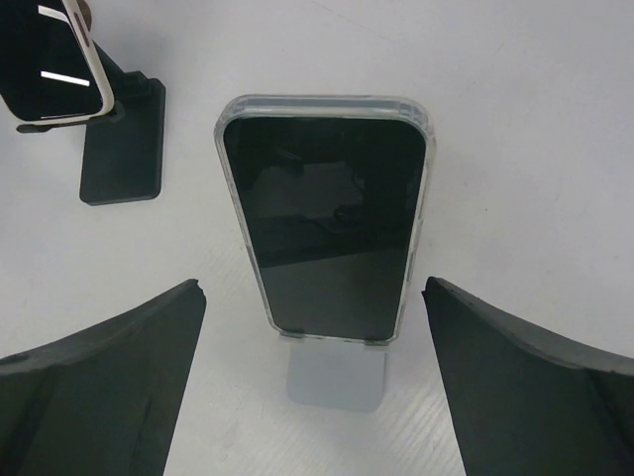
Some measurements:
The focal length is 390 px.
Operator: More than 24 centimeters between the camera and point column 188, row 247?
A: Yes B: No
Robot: A
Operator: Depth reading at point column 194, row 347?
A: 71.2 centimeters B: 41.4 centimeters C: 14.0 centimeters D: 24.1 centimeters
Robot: C
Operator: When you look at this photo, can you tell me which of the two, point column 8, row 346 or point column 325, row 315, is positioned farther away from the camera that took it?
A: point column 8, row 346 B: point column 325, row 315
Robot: A
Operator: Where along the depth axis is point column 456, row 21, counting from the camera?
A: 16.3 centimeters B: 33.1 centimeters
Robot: B
